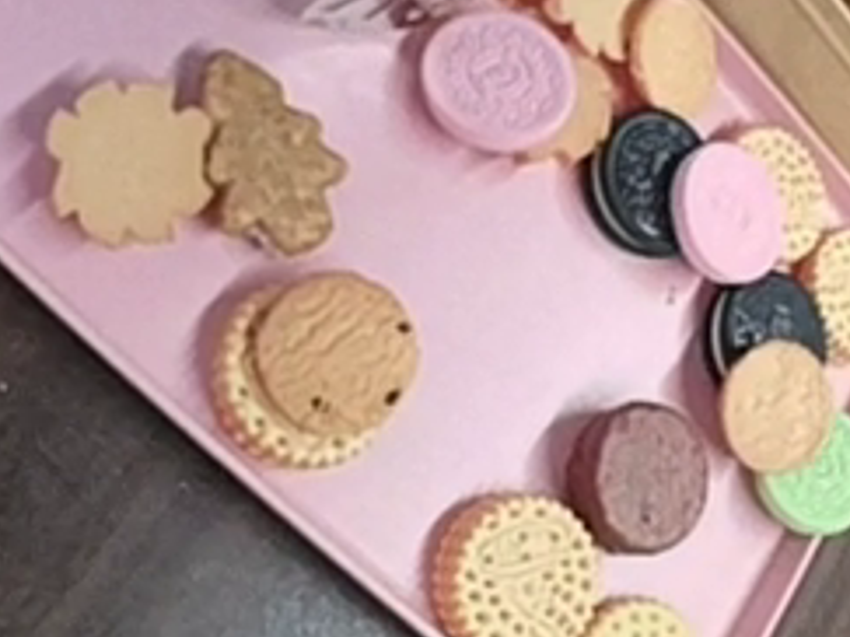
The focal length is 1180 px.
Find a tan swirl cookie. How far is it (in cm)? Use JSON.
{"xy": [127, 148], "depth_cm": 28.5}
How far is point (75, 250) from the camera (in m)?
0.29
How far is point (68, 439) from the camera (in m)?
0.28
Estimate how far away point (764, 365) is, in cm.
34.5
